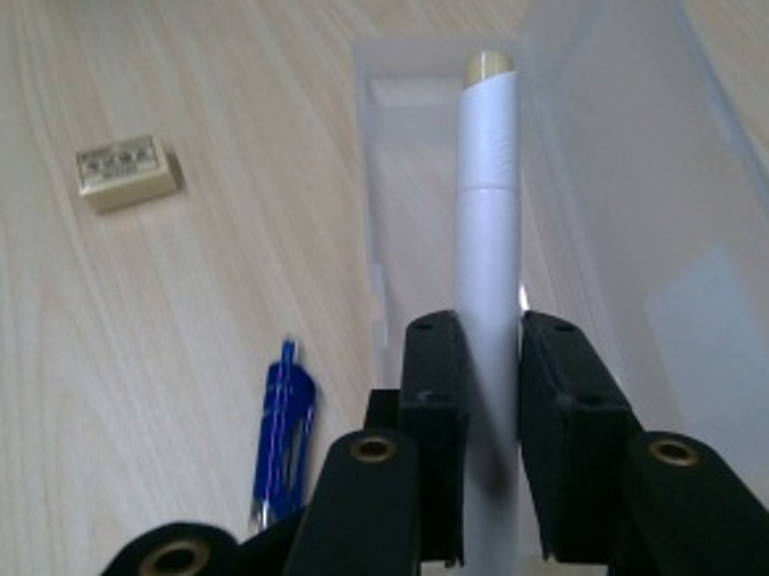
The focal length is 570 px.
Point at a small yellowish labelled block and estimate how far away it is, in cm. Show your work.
Position in the image: (127, 177)
Edges: (80, 185), (167, 161)
Size in pixels = sqrt((167 - 80)^2 + (185 - 161)^2) = 90 px
Real size ≈ 3.1 cm
Depth = focal length * real size / size in pixels = 570 * 3.1 / 90 = 19.6 cm
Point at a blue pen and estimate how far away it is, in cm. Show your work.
Position in the image: (291, 387)
Edges: (259, 435), (306, 440)
Size in pixels = sqrt((306 - 259)^2 + (440 - 435)^2) = 47 px
Real size ≈ 1.4 cm
Depth = focal length * real size / size in pixels = 570 * 1.4 / 47 = 17.0 cm
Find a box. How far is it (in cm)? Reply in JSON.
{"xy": [667, 261], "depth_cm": 16.1}
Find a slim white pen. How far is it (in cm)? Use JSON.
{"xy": [488, 216], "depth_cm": 9.1}
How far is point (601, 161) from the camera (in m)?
0.194
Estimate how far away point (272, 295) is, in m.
0.205
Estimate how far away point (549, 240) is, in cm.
22.6
